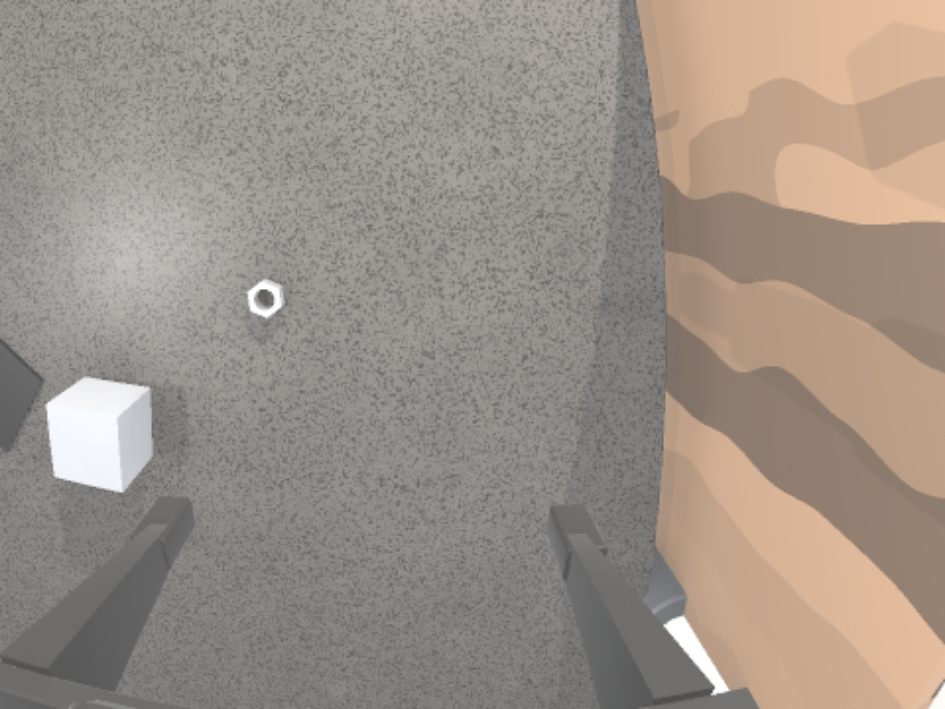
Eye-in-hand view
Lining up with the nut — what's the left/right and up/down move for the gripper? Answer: 0.080 meters to the left / 0.016 meters up.
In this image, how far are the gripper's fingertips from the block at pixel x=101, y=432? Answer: Approximately 0.239 meters.
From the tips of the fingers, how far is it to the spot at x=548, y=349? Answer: Approximately 0.235 meters.
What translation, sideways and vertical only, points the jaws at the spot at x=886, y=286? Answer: 0.200 meters to the right / 0.059 meters up.
